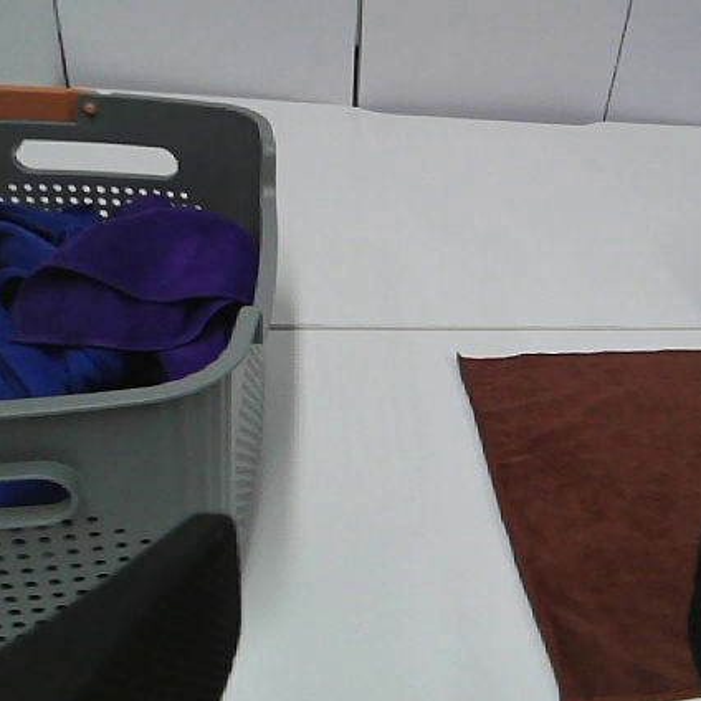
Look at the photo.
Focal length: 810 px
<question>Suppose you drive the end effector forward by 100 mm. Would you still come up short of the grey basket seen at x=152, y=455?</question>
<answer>Yes</answer>
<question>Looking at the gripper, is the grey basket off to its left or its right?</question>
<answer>Left</answer>
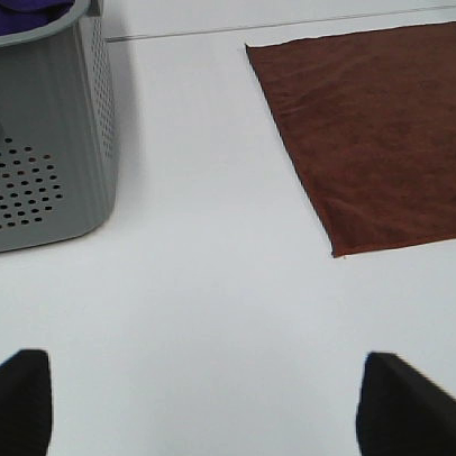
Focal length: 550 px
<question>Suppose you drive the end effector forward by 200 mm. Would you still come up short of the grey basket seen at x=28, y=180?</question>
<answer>Yes</answer>
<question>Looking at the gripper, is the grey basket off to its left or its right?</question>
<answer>Left</answer>
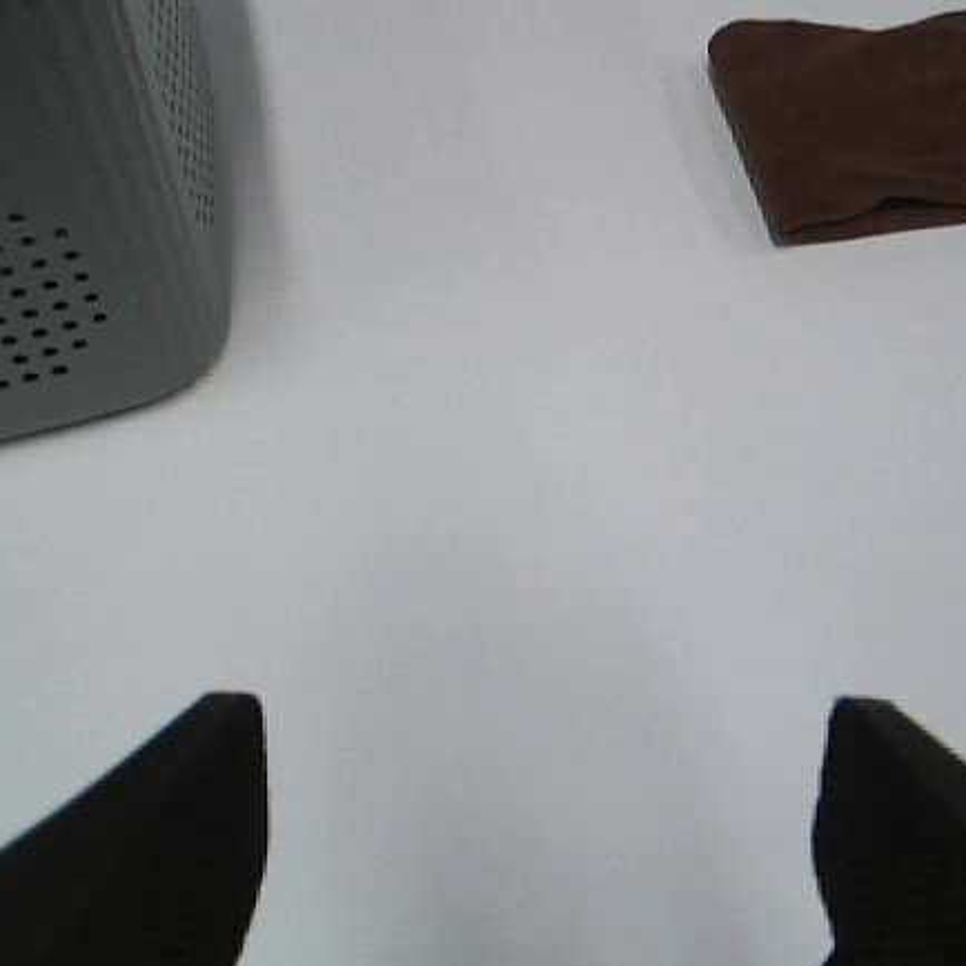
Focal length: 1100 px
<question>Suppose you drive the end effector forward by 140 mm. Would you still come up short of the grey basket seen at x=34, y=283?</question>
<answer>Yes</answer>
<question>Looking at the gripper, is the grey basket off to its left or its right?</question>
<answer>Left</answer>
